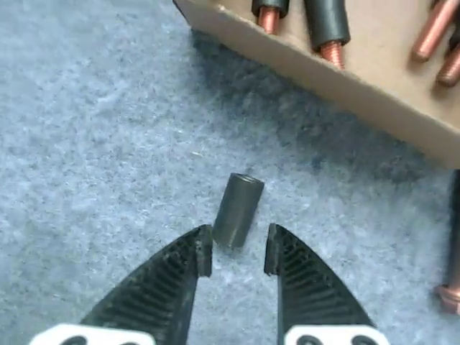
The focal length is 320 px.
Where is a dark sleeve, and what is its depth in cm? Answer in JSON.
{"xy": [237, 210], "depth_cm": 15.6}
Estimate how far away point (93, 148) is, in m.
0.181
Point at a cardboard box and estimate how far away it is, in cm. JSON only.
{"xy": [337, 83], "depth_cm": 12.8}
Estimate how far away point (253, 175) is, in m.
0.169
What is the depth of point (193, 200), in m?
0.174
